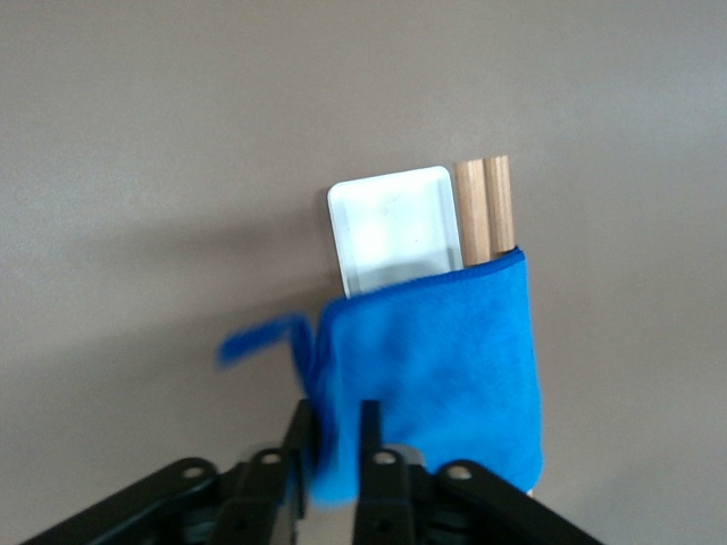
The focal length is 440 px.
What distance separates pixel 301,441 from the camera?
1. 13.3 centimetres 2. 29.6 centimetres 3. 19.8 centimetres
1.
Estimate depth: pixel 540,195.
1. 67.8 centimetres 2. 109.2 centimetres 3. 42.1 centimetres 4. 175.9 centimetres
3.
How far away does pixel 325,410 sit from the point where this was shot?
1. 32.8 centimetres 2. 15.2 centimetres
2.
